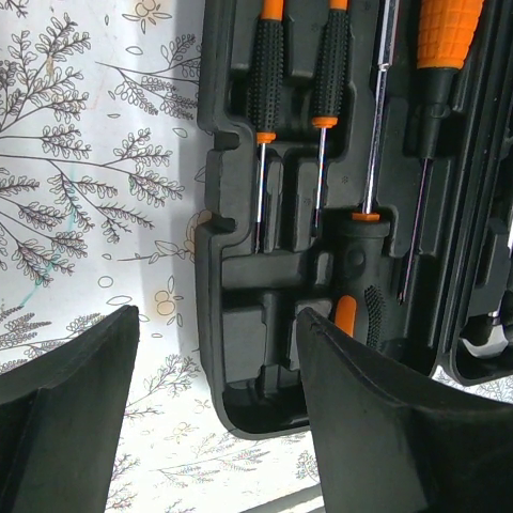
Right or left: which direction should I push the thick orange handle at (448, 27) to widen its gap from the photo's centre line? Right
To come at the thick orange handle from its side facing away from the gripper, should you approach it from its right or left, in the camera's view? Right
